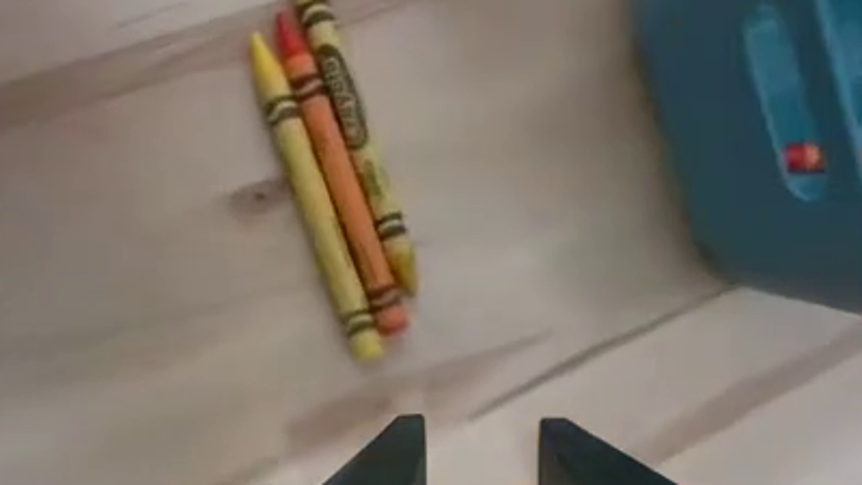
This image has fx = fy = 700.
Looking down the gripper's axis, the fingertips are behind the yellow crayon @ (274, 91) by 9.8cm.
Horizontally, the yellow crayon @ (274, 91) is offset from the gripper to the left.
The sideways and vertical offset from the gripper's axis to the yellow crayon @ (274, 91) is 4.9cm left and 5.1cm up.
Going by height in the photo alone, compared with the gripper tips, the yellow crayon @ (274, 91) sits higher.
